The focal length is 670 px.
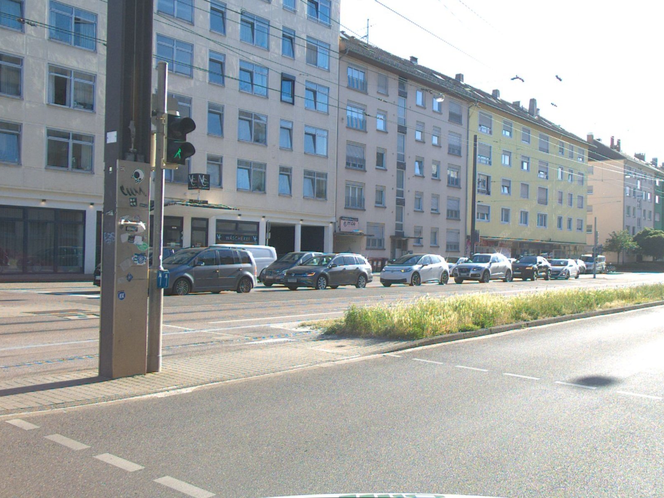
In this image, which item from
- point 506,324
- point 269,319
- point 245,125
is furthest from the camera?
point 245,125

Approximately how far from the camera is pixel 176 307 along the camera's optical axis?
53.6 ft

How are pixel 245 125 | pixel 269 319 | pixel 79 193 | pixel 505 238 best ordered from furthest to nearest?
1. pixel 505 238
2. pixel 245 125
3. pixel 79 193
4. pixel 269 319

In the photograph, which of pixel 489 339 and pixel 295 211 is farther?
pixel 295 211

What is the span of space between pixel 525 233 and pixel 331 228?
31.8 metres

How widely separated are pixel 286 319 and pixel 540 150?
65.6m

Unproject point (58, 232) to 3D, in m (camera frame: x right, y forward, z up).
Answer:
(-12.85, 32.05, 0.74)

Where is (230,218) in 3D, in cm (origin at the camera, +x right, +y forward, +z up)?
(-604, 4003, 171)

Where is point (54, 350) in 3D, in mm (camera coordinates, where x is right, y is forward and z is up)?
(-3797, 9336, -1322)

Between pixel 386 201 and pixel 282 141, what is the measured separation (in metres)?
11.9

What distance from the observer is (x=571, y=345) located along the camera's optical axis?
11000 millimetres

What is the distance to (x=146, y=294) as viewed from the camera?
7.61 metres

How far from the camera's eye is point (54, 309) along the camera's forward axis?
49.5 ft

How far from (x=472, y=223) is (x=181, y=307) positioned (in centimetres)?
4266

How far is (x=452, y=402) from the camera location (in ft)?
21.7

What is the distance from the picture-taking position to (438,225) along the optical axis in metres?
57.7

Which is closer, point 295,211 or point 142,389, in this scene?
point 142,389

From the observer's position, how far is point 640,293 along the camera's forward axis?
20.8 metres

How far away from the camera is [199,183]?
35.8 m

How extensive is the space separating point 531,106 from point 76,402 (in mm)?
79262

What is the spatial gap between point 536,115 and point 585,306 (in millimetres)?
67110

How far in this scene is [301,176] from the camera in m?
43.8

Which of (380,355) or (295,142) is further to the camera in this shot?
(295,142)
